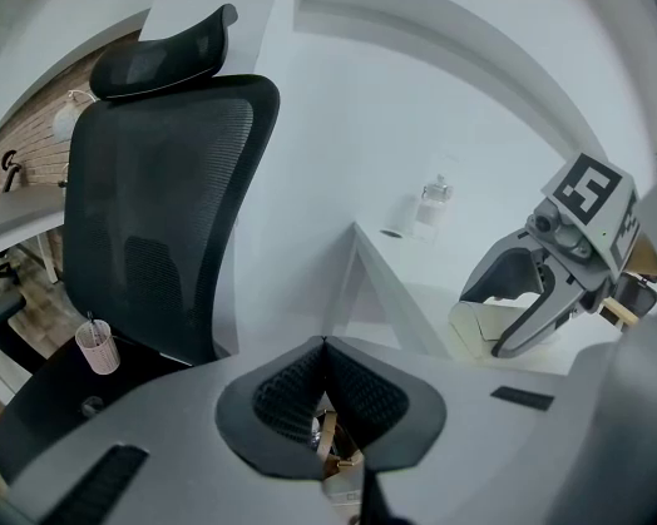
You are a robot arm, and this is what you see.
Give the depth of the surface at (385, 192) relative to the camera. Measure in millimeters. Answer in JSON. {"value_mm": 537}
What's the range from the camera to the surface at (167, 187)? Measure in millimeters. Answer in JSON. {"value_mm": 202}
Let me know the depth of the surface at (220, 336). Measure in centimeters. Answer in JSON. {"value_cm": 51.9}
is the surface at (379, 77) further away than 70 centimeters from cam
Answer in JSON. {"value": false}
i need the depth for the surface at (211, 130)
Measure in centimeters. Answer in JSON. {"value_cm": 19.4}
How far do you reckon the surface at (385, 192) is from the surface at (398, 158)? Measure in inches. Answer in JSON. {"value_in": 4.2}
